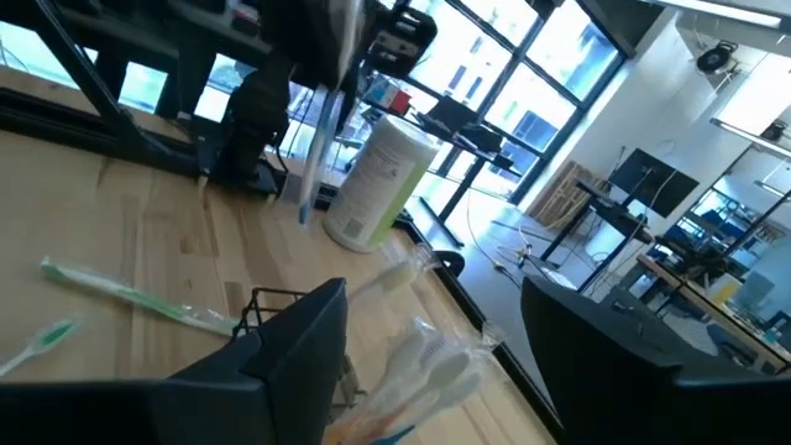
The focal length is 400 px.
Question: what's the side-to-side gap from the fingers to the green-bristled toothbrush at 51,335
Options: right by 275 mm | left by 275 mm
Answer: left by 275 mm

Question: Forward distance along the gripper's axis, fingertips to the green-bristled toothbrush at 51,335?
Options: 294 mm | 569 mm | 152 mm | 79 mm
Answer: 152 mm

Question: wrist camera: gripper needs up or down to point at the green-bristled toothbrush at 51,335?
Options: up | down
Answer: down

